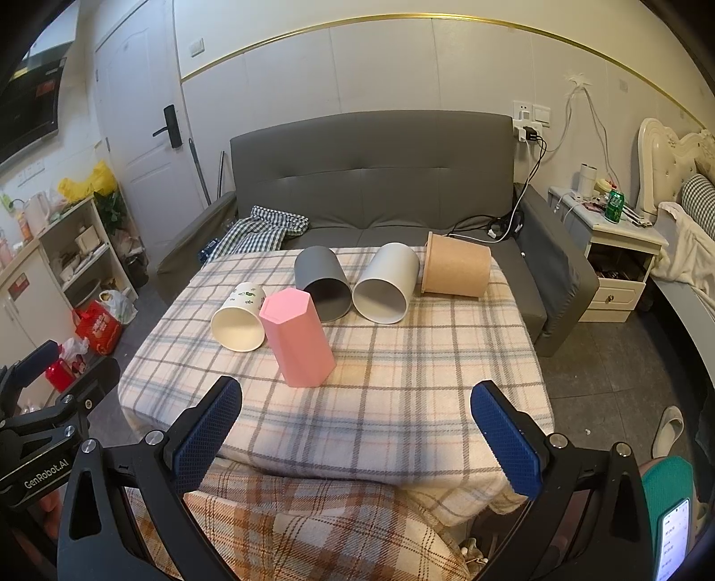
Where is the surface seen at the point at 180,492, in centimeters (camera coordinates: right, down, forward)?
(-5.0, 5.4, 5.1)

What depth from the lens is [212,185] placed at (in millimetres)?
1217

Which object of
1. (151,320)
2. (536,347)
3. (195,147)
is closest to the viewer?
(536,347)

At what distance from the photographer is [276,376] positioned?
0.999 feet

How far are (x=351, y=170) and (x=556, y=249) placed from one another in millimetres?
750

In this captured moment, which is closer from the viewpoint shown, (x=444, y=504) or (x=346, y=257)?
(x=444, y=504)

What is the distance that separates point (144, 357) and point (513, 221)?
112.7 cm

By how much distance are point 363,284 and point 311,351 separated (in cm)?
12.6

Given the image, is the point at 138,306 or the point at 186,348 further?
the point at 138,306

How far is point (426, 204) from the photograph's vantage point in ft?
3.134

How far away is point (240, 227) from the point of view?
3.167 ft

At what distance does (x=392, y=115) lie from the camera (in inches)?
32.32

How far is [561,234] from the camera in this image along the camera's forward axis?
0.618 metres

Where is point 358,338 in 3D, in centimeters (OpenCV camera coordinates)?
(0.0, 4.7, 34.0)

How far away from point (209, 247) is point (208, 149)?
597 millimetres

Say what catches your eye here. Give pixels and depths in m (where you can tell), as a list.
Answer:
- white printed cup [239,321]: 0.334 m
- pink hexagonal cup [298,341]: 0.251 m
- dark grey cup [322,284]
- plaid table [425,380]: 0.281 m
- grey sofa [375,179]: 0.952 m
- brown cup [456,271]: 0.336 m

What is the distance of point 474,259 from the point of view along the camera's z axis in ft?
1.085

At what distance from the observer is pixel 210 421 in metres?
0.077
